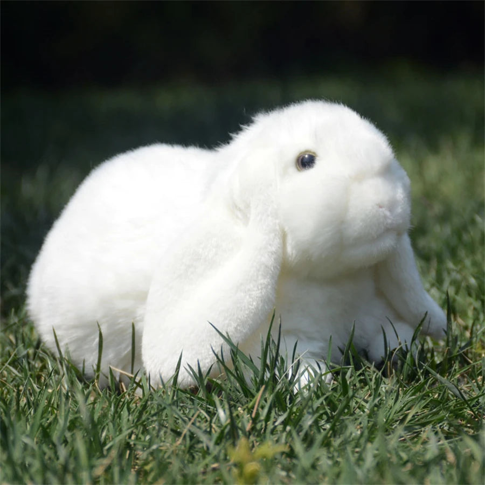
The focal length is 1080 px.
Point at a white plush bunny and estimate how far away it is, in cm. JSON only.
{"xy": [237, 249], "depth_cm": 68.0}
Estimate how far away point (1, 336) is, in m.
0.844
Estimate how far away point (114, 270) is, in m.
0.712
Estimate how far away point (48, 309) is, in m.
0.748
